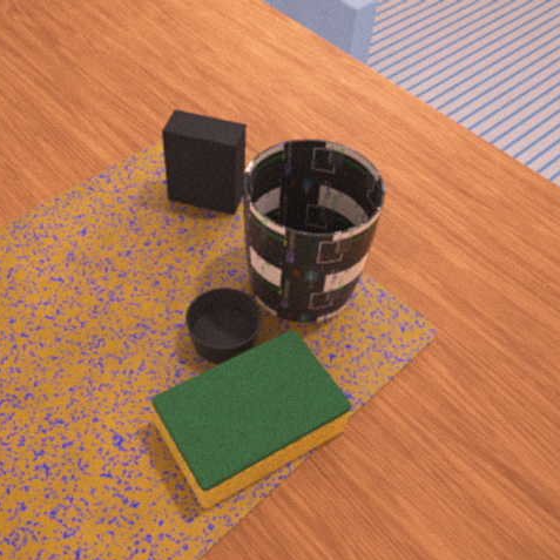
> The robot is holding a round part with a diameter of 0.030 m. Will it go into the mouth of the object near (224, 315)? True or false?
True
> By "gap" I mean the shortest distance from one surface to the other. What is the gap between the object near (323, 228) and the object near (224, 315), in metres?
0.011 m
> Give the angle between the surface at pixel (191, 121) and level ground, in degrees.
0°
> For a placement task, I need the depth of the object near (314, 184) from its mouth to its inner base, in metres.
0.100 m
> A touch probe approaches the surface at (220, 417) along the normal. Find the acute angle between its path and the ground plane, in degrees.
90°
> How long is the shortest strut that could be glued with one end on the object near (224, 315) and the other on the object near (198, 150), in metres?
0.102 m
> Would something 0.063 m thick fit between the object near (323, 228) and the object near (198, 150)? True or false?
False
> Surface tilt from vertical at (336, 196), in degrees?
3°
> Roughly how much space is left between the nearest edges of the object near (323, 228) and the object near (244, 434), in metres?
0.027 m
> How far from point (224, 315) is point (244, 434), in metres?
0.118 m
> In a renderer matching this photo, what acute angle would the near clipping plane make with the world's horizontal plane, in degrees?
40°
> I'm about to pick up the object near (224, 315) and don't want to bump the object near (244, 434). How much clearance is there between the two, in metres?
0.010 m
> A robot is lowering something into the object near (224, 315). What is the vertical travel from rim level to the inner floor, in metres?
0.020 m
